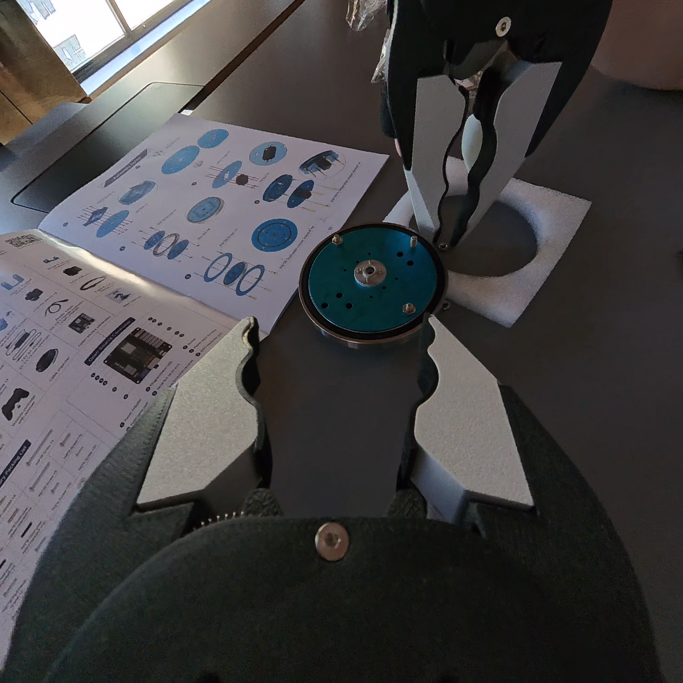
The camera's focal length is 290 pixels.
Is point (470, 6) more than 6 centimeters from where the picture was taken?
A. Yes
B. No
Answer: A. Yes
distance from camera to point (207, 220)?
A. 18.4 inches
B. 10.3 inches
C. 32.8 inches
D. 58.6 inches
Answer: B. 10.3 inches
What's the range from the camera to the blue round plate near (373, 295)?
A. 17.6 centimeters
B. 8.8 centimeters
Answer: A. 17.6 centimeters
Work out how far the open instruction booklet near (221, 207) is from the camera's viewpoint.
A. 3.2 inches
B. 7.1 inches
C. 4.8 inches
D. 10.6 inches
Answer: D. 10.6 inches
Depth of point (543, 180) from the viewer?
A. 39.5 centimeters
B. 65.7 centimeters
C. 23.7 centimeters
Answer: C. 23.7 centimeters
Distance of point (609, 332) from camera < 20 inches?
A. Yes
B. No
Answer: A. Yes
